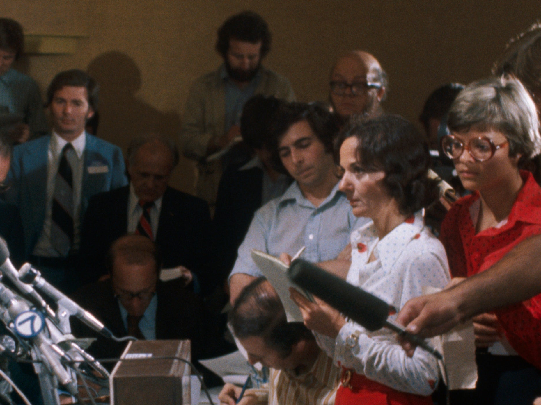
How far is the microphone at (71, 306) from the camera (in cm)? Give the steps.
Edge pixels: (23, 265), (115, 340)
True size across the view ≈ 20.3 cm
Size in the image = √((115 − 23)² + (340 − 265)²) = 119 px
Focal length ≈ 1140 px
Distance from the camera = focal length × true size / size in the image = 1140 × 20.3 / 119 = 194.5 cm
